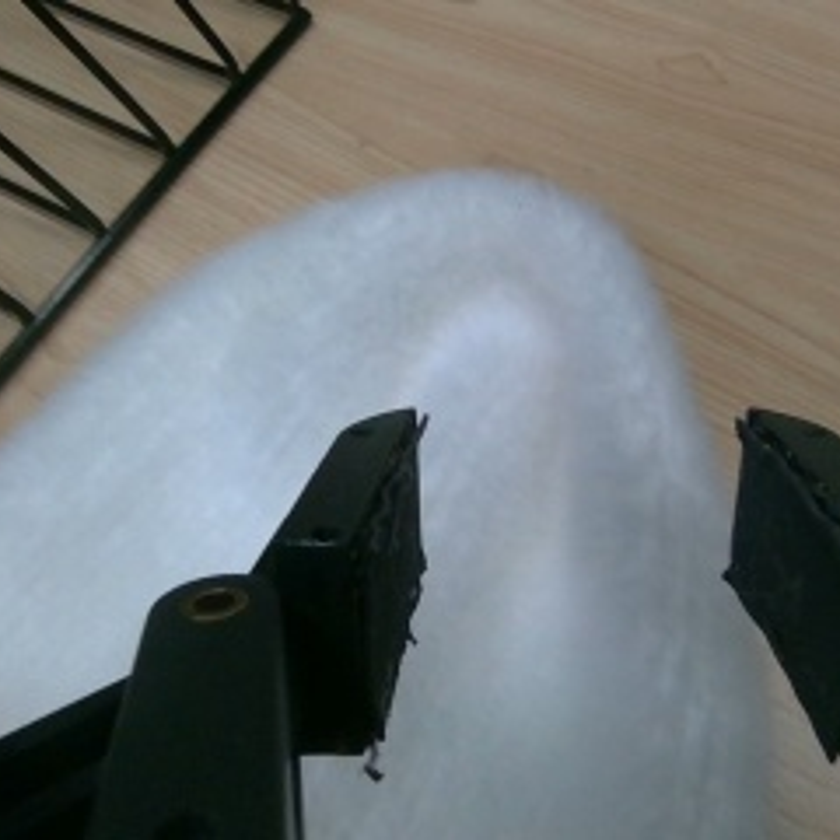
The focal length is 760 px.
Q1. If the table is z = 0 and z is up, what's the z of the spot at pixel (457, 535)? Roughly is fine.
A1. 0 centimetres.

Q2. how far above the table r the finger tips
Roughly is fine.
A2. 7 centimetres.

